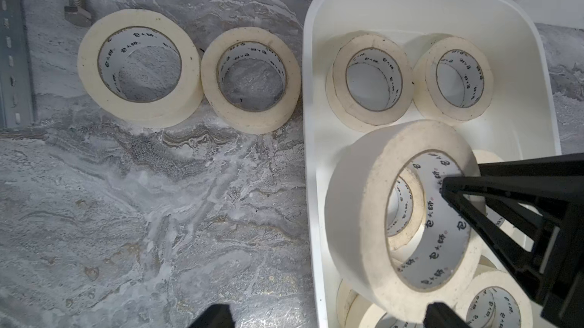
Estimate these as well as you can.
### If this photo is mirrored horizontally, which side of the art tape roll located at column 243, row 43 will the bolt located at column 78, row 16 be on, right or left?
right

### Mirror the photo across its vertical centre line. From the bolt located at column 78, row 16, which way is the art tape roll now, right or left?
left

